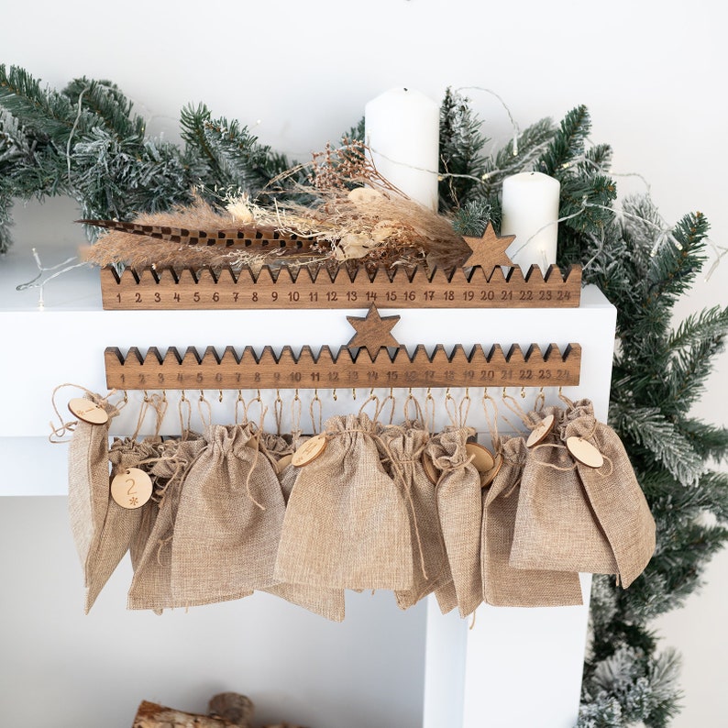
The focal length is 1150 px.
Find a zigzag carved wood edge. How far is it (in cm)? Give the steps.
Pixel: (339, 287)
Edge pixels: (101, 287), (578, 287)
Apparent span = 578 − 101 = 477 px
Actual span ≈ 45.4 cm
Distance from the camera = focal length × actual span ÷ apparent span = 1150 × 45.4 ÷ 477 = 109.5 cm
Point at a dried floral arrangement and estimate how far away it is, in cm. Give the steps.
Pixel: (294, 225)
Edge pixels: (85, 252), (443, 216)
Apparent span = √((443 − 85)² + (252 − 216)²) = 360 px
Actual span ≈ 35.4 cm
Distance from the camera = focal length × actual span ÷ apparent span = 1150 × 35.4 ÷ 360 = 113.1 cm
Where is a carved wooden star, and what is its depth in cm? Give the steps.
Pixel: (372, 331)
Edge pixels: (351, 337), (391, 328)
Apparent span = √((391 − 351)² + (337 − 328)²) = 41 px
Actual span ≈ 4.0 cm
Distance from the camera = focal length × actual span ÷ apparent span = 1150 × 4.0 ÷ 41 = 112.2 cm
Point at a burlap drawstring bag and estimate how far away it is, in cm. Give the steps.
Pixel: (90, 493)
Edge pixels: (86, 611), (92, 394)
Apparent span = √((92 − 86)² + (611 − 394)²) = 217 px
Actual span ≈ 20.5 cm
Distance from the camera = focal length × actual span ÷ apparent span = 1150 × 20.5 ÷ 217 = 108.6 cm
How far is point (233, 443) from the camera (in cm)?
113.0
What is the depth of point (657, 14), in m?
1.28
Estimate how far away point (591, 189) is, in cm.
115.3
